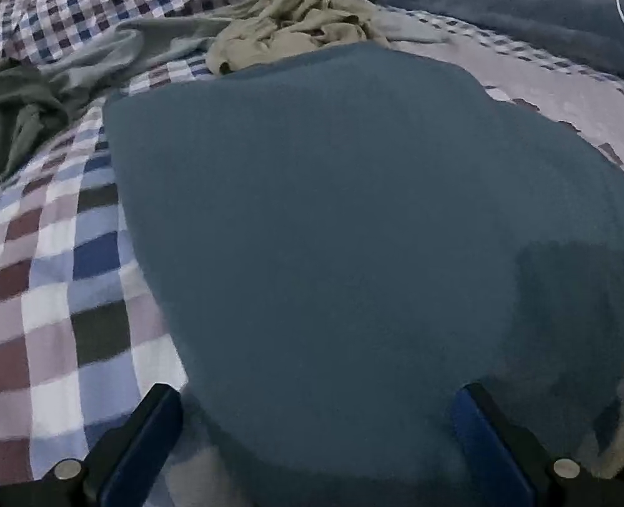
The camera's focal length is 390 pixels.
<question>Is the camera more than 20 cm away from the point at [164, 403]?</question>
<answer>No.</answer>
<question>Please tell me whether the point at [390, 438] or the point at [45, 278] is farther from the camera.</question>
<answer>It would be the point at [45, 278].</answer>
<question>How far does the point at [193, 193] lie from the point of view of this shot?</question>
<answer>It's 16.4 cm away.</answer>
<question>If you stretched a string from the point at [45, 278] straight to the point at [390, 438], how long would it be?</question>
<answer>Somewhere around 15.8 cm.</answer>
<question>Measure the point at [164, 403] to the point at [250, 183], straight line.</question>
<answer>Roughly 10.1 cm in a straight line.</answer>
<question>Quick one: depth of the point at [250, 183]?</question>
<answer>About 16.6 cm.</answer>
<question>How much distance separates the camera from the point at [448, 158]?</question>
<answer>About 17.9 cm.</answer>
